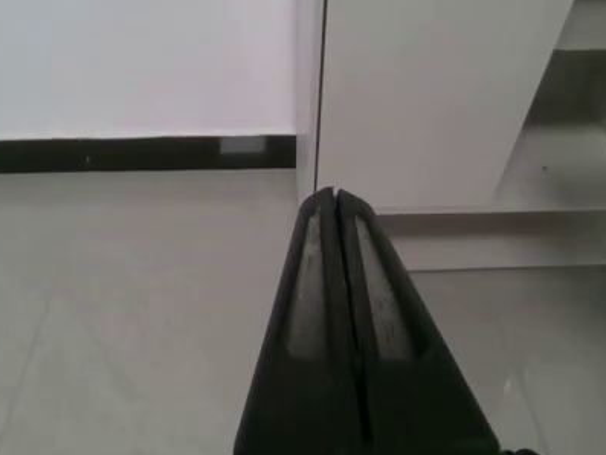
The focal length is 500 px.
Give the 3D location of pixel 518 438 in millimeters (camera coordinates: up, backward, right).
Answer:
(-233, -548, 237)

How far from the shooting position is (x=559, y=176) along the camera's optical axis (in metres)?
0.658

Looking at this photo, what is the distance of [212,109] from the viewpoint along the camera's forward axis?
759mm

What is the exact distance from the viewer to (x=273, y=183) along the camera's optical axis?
802mm

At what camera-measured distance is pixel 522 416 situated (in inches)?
22.27

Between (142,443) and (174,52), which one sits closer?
(142,443)

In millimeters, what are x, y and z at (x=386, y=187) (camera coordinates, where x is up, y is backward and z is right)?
(47, -584, 98)

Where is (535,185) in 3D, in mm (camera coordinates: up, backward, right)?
(54, -647, 300)

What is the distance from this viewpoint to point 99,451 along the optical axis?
20.49 inches

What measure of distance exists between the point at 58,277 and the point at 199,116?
0.309 metres

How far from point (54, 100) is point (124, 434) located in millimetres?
488

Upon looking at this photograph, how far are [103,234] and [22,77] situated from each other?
9.88 inches

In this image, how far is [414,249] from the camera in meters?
0.702

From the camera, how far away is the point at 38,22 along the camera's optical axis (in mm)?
652

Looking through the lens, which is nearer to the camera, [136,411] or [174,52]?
[136,411]

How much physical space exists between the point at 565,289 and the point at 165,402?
548mm

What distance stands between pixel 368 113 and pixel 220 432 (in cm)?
37.5

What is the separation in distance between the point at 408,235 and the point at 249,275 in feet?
0.757

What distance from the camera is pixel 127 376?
57.8cm

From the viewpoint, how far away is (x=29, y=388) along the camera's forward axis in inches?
22.19

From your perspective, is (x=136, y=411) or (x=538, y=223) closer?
(x=136, y=411)
